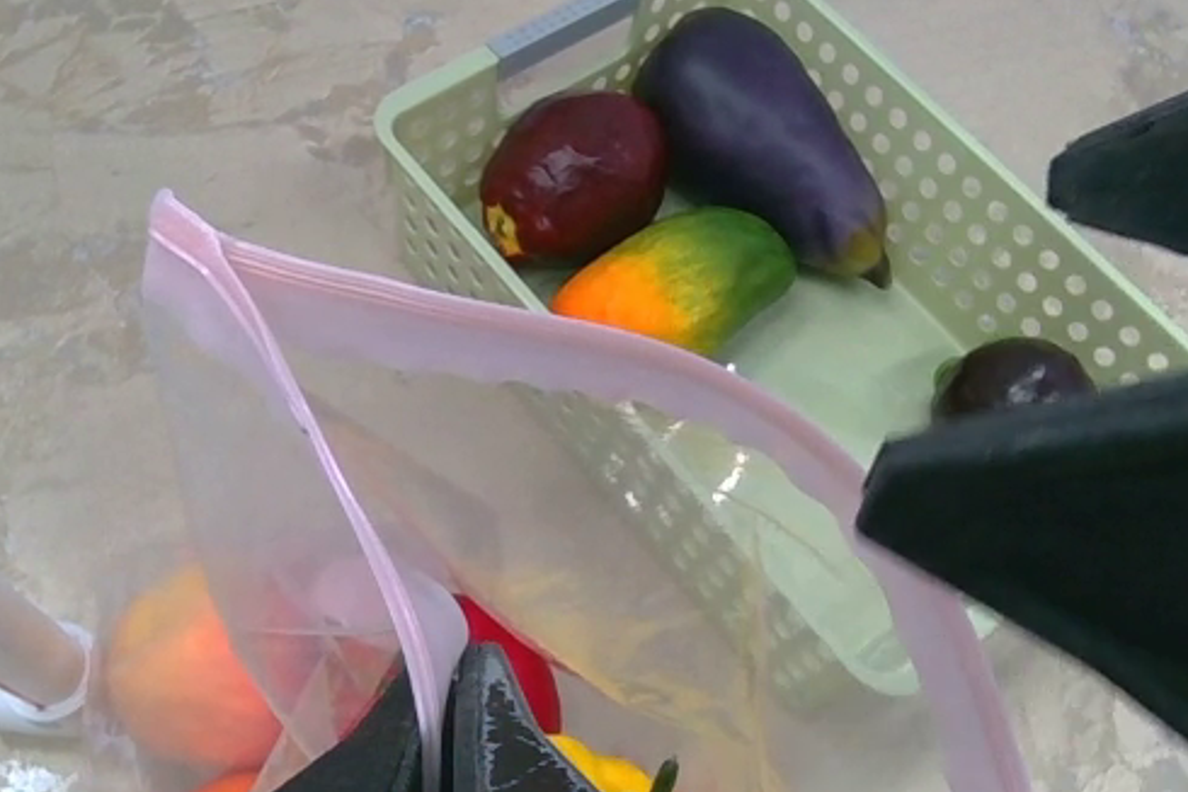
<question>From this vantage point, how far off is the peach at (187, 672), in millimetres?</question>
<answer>323</answer>
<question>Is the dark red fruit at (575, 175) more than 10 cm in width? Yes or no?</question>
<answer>no</answer>
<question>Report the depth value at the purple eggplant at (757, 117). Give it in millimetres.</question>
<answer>449</answer>
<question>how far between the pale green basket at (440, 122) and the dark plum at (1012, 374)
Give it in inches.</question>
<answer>10.0</answer>
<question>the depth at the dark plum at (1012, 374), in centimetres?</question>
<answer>42.0</answer>
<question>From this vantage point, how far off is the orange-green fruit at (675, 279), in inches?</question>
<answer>16.5</answer>
